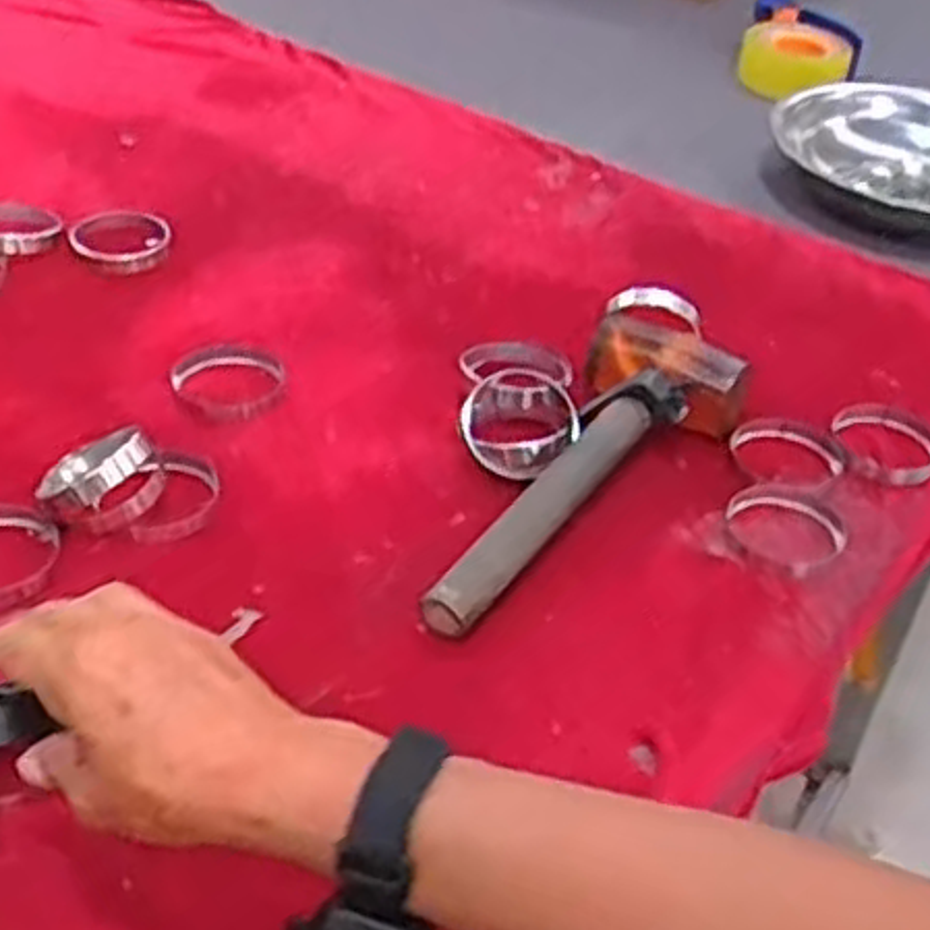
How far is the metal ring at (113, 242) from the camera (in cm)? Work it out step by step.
Edge pixels: (66, 240), (173, 240)
True span ≈ 7.7 cm
Span in pixels = 173 − 66 = 107 px
Focal length ≈ 1240 px
Distance from the camera = focal length × true span / span in pixels = 1240 × 7.7 / 107 = 89.2 cm
